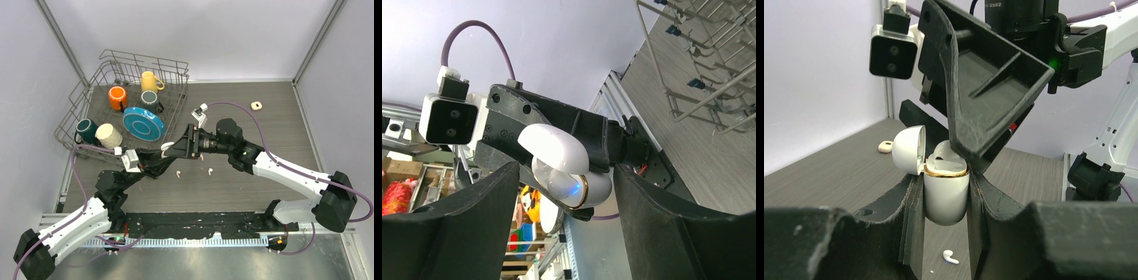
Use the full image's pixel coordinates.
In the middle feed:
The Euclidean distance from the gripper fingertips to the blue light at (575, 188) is 3 cm.
